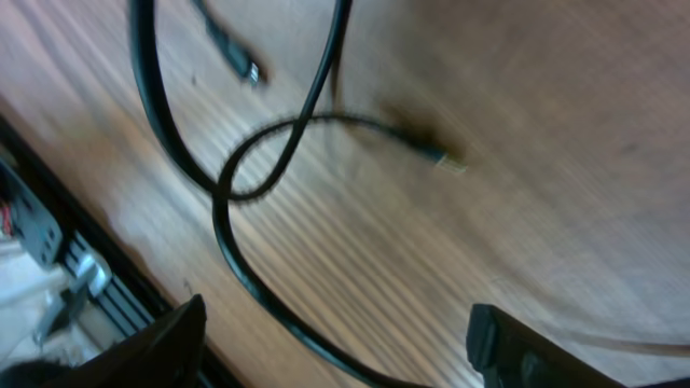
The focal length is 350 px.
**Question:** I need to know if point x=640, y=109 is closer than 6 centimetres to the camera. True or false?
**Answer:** false

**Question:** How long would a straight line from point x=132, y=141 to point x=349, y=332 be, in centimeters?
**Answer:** 21.4

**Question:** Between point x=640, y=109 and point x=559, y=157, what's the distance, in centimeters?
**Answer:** 3.4

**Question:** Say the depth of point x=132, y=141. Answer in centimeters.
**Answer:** 26.5

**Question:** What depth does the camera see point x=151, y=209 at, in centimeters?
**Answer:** 27.7

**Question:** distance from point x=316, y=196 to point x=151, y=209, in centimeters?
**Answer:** 15.1

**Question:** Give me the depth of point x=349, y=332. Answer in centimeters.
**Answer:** 23.1

